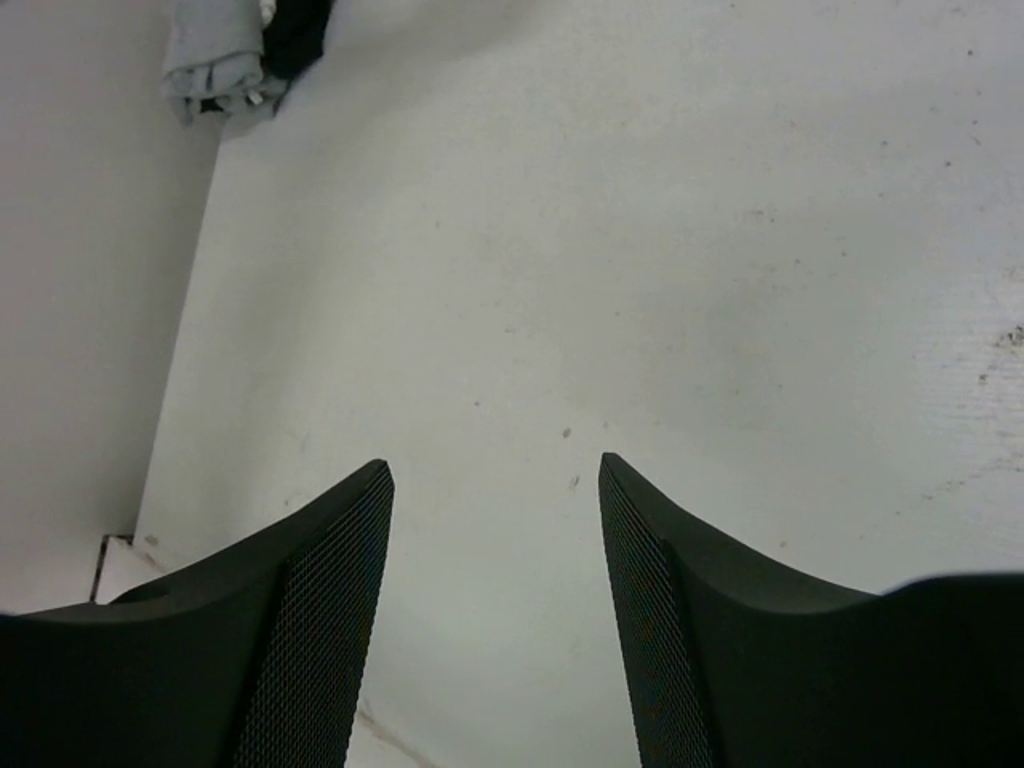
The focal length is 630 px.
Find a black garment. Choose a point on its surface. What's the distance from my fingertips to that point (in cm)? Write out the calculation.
Where the fingertips would meet: at (493, 471), depth ~ 14.9 cm
Black garment: at (293, 39), depth ~ 58.3 cm
Forward = object depth - fingertip depth = 58.3 - 14.9 = 43.4 cm
Right of the fingertips ~ -20.2 cm
Down from the fingertips ~ -34.8 cm
Straight-line distance = sqrt(forward**2 + right**2 + down**2) = sqrt(43.4**2 + (-20.2)**2 + (-34.8)**2) = 59.2 cm
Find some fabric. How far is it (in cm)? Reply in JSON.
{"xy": [215, 48], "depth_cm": 56.6}
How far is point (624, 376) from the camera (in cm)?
32.8
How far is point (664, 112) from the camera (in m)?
0.338
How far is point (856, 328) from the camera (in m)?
0.262
